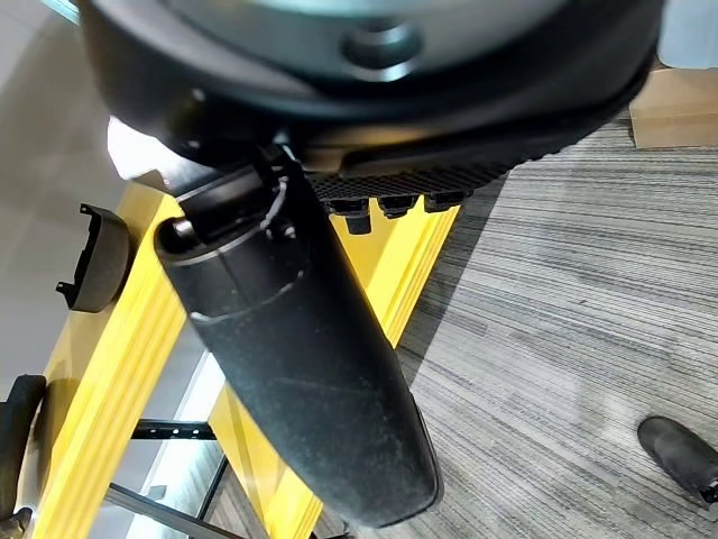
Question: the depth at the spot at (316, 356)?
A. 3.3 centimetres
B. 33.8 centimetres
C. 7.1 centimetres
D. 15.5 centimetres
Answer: C. 7.1 centimetres

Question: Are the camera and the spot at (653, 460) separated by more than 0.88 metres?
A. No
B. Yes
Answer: A. No

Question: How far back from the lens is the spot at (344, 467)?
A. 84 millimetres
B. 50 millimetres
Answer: A. 84 millimetres

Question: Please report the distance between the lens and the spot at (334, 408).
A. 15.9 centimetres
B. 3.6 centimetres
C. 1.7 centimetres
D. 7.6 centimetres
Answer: D. 7.6 centimetres

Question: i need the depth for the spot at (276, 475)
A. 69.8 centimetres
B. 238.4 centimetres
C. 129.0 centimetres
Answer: A. 69.8 centimetres

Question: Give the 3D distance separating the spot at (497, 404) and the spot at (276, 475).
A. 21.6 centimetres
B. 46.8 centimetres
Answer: B. 46.8 centimetres

